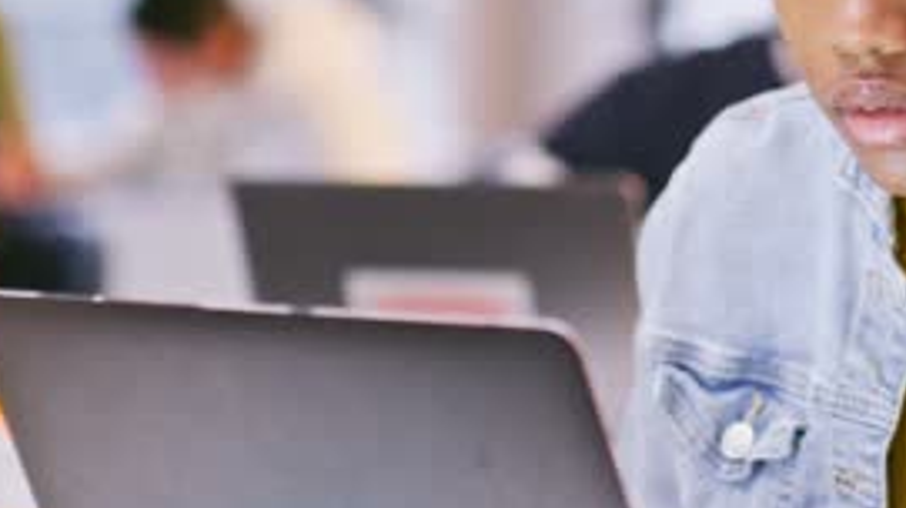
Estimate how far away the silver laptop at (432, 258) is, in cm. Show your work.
Edge pixels: (252, 294), (636, 294)
True size ≈ 29.2 cm
Size in pixels = 636 - 252 = 384 px
Focal length ≈ 3300 px
Depth = focal length × true size / size in pixels = 3300 × 29.2 / 384 = 250.9 cm
